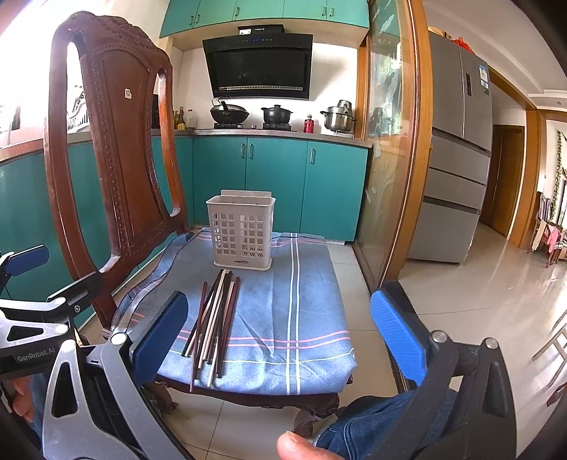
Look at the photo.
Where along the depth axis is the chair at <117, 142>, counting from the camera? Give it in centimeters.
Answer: Estimated at 30.6 centimeters.
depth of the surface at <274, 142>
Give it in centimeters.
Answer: Its depth is about 141.8 centimeters.
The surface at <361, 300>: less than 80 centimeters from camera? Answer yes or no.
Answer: No.
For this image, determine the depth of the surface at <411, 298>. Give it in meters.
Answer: Around 1.072 meters.
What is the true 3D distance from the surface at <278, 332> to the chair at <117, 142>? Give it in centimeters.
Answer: Just about 45.4 centimeters.
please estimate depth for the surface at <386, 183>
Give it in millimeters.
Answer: It's 1099 millimeters away.
